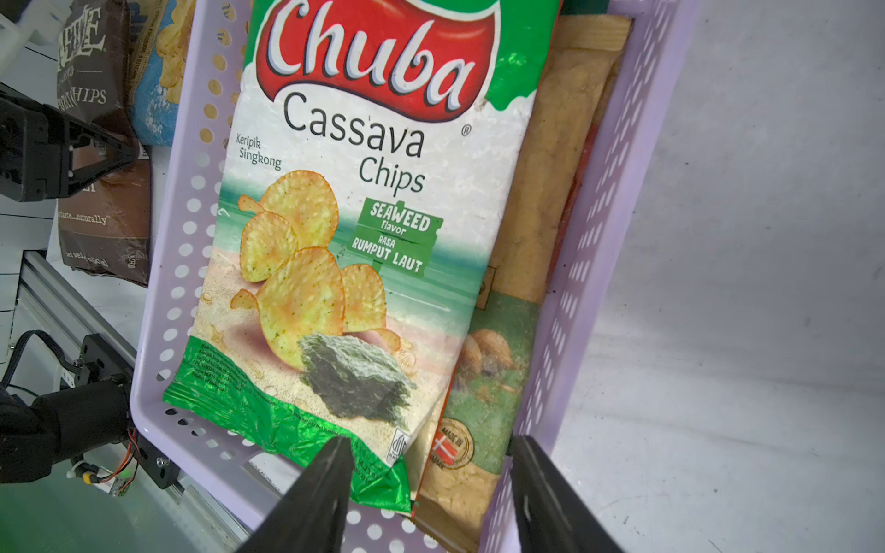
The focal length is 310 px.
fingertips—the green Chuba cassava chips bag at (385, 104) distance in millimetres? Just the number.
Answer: 145
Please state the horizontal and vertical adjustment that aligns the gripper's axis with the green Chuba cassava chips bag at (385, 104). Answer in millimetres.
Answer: left 24, up 90
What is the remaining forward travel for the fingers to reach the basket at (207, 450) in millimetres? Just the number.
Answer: 67
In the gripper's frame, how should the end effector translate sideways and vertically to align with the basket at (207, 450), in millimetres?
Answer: left 144, down 94
